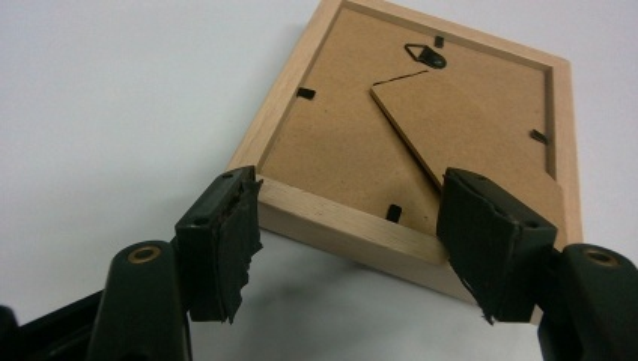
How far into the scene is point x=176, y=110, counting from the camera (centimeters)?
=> 15.1 cm from the camera.
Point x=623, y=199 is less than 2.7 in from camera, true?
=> No
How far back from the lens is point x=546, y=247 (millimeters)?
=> It's 68 mm away.
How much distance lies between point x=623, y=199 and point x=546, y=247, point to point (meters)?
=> Around 0.132 m, point to point.
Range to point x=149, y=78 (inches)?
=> I'd say 6.2 in.
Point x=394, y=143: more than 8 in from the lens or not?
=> No
